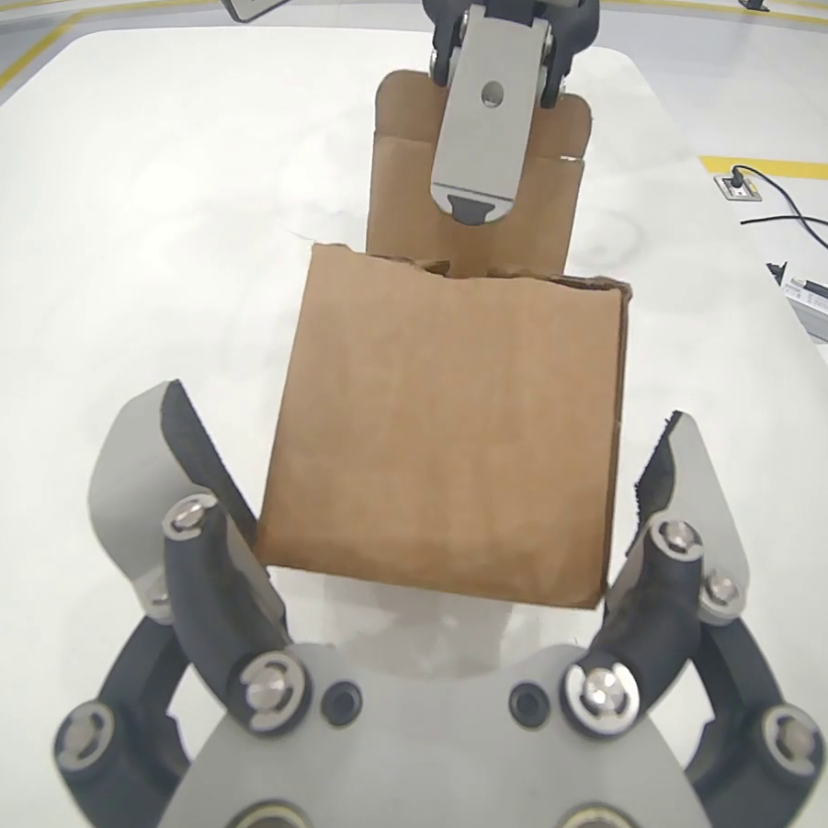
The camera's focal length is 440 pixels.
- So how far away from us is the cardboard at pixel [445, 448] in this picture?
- Roughly 10.2 cm
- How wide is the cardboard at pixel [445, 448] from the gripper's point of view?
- Roughly 8.1 cm
